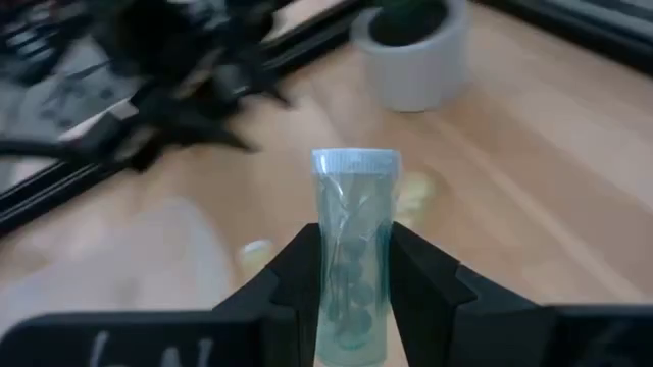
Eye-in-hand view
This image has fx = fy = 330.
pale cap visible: YES
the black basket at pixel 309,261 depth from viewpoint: not in view
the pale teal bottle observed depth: 10 cm
